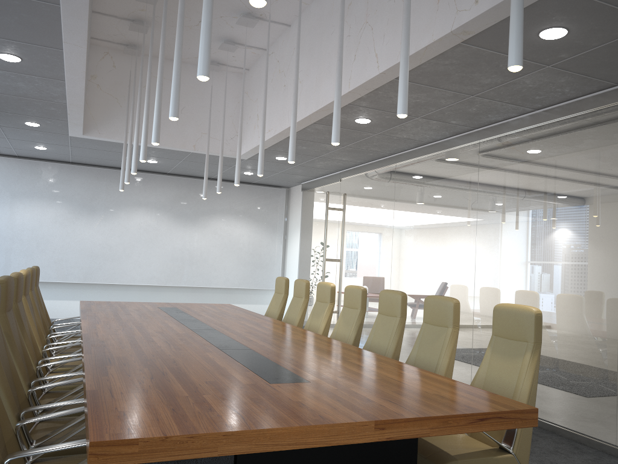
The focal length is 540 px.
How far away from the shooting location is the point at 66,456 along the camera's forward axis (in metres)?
3.06

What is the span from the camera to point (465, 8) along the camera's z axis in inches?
159

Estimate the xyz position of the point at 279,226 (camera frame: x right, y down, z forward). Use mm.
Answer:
(-716, -140, 13089)

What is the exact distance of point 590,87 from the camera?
17.3 feet

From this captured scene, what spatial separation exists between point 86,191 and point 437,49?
29.6 ft

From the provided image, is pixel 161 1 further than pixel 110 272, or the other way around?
pixel 110 272

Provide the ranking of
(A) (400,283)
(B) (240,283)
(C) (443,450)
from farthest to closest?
(B) (240,283) → (A) (400,283) → (C) (443,450)

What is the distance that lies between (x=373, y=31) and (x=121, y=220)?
8066 millimetres

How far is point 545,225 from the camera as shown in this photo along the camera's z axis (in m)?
5.91

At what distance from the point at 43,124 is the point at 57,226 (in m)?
3.65

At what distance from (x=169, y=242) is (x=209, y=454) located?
401 inches

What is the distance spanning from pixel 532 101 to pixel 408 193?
290 cm

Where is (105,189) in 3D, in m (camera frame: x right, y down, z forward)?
(-4.38, -0.92, 11.53)

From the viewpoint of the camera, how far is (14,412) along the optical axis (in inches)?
123

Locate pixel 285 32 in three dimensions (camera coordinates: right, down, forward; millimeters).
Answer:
(-348, -2911, 7812)

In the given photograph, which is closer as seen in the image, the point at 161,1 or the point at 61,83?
the point at 61,83

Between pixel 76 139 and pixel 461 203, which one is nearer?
pixel 461 203

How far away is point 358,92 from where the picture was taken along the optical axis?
5.77 m

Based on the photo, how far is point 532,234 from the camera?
19.9 ft

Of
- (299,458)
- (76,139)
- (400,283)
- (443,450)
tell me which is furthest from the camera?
(76,139)

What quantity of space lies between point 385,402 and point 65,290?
33.2 feet

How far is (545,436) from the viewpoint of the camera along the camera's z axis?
547 cm

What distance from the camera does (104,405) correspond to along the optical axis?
2.56 m
